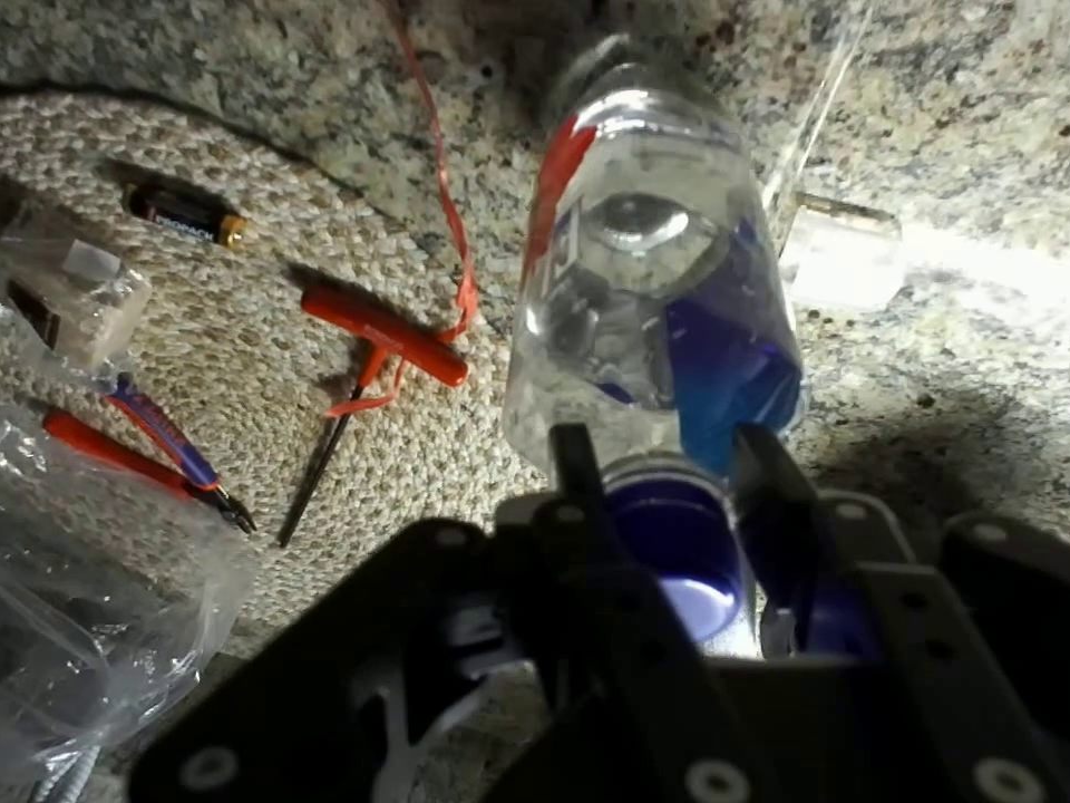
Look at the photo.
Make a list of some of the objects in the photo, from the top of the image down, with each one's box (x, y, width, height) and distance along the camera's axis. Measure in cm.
1. red ribbon: [325, 0, 153, 417], 32.4 cm
2. battery: [124, 185, 123, 64], 33.5 cm
3. pliers: [43, 375, 213, 158], 46.2 cm

